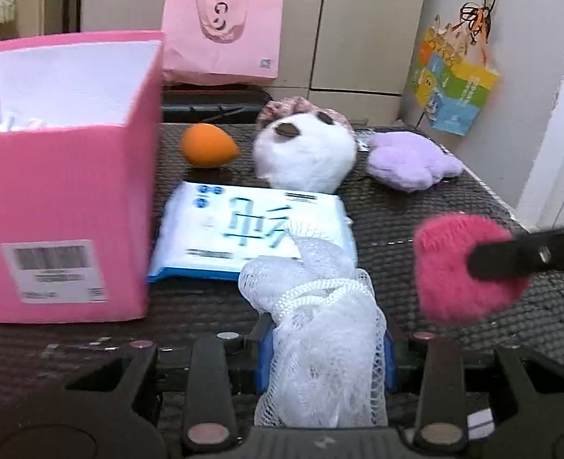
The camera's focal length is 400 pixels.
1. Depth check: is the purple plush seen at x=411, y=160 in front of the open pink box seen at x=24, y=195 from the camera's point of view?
nope
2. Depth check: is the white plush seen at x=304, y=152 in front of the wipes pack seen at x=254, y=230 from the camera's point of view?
nope
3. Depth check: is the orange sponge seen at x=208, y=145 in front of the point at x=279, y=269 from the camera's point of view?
nope
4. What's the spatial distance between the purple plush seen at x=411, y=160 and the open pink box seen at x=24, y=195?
Best guess: 305mm.
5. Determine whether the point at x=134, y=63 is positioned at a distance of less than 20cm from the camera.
nope
